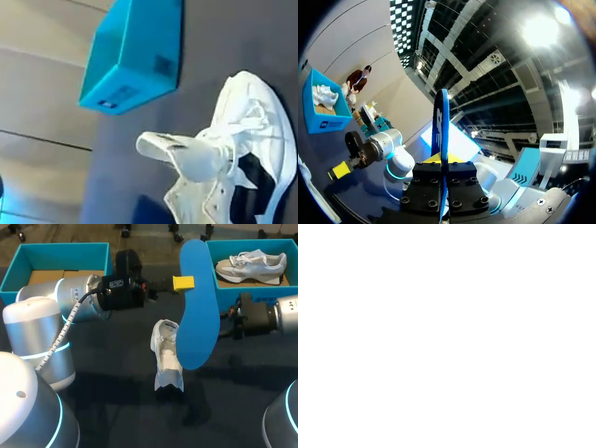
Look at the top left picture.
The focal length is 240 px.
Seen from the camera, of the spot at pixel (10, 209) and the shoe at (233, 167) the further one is the spot at pixel (10, 209).
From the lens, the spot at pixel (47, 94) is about 1.8 metres away.
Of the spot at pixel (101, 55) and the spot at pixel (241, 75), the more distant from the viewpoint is the spot at pixel (101, 55).
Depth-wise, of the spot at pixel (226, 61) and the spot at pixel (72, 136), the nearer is the spot at pixel (226, 61).
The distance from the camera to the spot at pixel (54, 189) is 1.9 metres.
